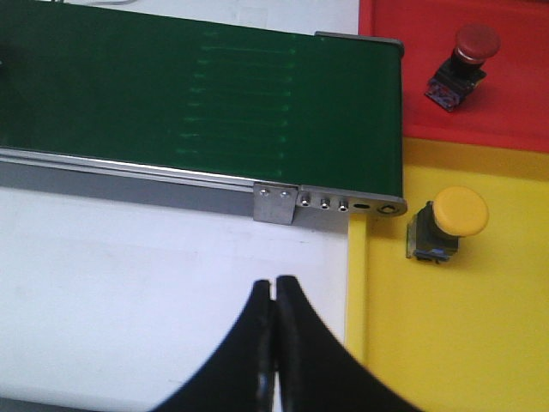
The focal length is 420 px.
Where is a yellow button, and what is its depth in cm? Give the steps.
Position in the image: (460, 209)
Opposite edges: (433, 211), (487, 211)
Size in the image = 487 - 433 = 54 px
Actual size ~ 3.7 cm
Depth = focal length * actual size / size in the image = 420 * 3.7 / 54 = 28.8 cm
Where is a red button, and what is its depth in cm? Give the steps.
Position in the image: (477, 40)
Opposite edges: (456, 41), (499, 41)
Size in the image = 499 - 456 = 43 px
Actual size ~ 3.6 cm
Depth = focal length * actual size / size in the image = 420 * 3.6 / 43 = 35.2 cm
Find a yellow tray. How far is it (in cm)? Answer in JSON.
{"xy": [452, 332], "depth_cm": 33.3}
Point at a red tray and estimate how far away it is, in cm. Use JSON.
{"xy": [506, 113], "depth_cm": 42.9}
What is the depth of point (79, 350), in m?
0.32
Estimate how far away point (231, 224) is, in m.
0.37
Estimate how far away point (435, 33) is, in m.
0.48
